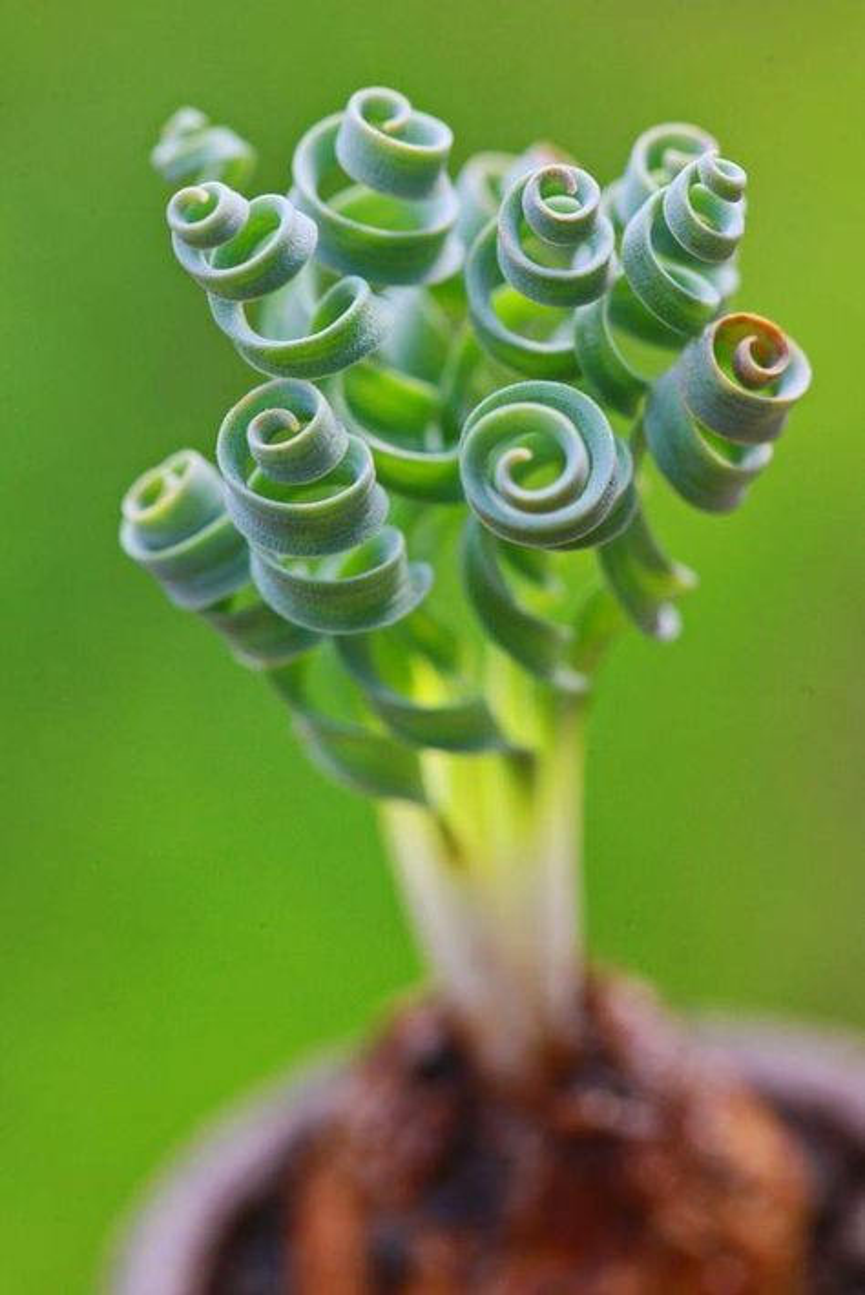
The pale green stem at (502, 878): how wide? Reply in plain English.

About 0.5 inches.

How far away from the viewer does the pale green stem at (502, 878) sit? Reply in plain English.

That's 8.2 inches.

